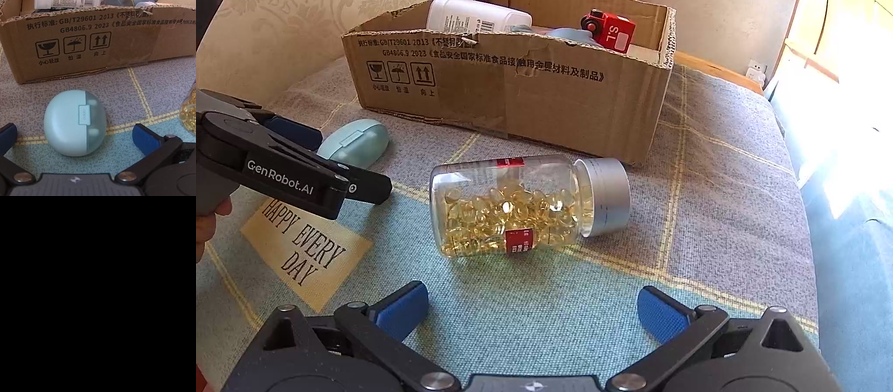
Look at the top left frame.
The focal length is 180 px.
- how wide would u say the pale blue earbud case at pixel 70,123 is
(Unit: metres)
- About 0.051 metres across.
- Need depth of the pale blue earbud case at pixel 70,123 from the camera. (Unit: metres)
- About 0.132 metres.
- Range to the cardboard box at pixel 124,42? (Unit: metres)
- Depth: 0.166 metres.
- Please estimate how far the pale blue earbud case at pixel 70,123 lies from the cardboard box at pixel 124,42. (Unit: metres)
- About 0.094 metres, straight-line.
